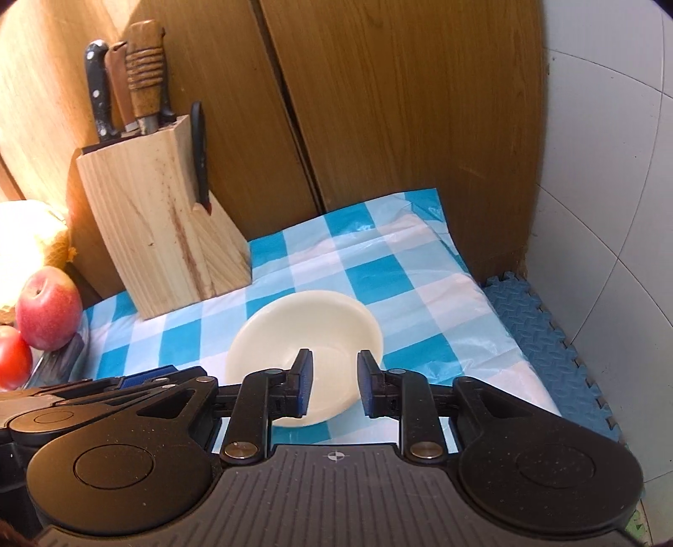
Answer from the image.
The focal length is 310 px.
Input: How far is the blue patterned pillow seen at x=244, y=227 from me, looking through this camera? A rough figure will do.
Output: can't see any blue patterned pillow
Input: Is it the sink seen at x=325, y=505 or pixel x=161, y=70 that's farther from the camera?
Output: not in the image
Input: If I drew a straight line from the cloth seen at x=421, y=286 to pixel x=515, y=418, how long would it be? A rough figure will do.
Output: 9 inches
